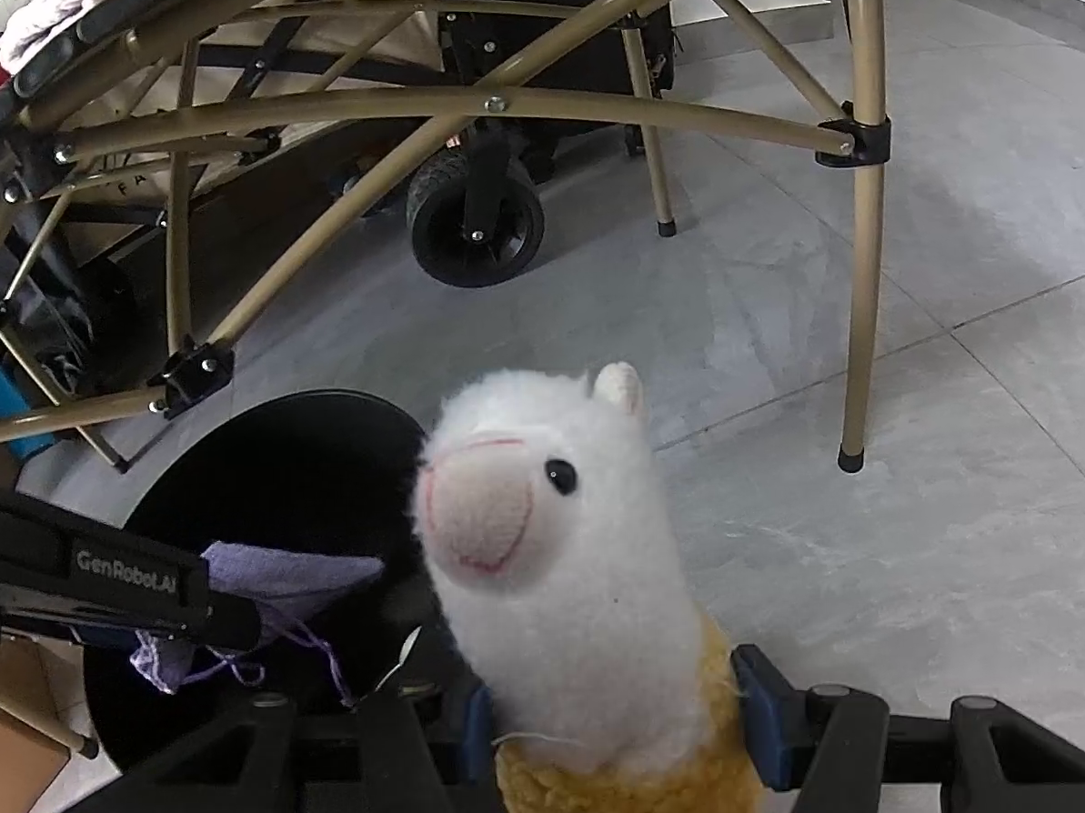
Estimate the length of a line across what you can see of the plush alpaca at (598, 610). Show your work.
Real size ≈ 3.9 cm
Edges: (463, 655), (685, 582)
Apparent size = √((685 - 463)² + (655 - 582)²) = 234 px
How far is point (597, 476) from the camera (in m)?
0.104
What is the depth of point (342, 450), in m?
0.359
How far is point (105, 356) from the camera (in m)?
0.694
